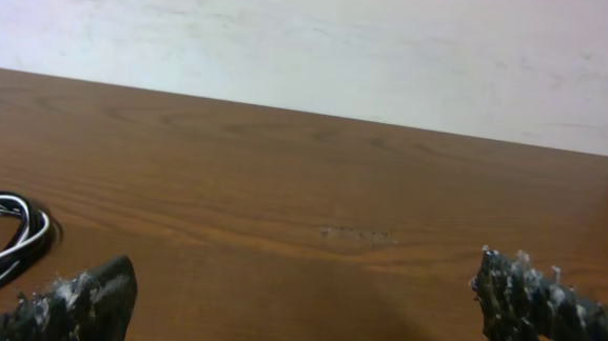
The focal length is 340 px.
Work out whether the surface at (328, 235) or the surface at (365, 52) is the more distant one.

The surface at (365, 52).

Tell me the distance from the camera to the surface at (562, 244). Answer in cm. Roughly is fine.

Around 39 centimeters.

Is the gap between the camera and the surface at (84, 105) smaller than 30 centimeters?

No.

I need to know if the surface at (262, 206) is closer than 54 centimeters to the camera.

Yes.

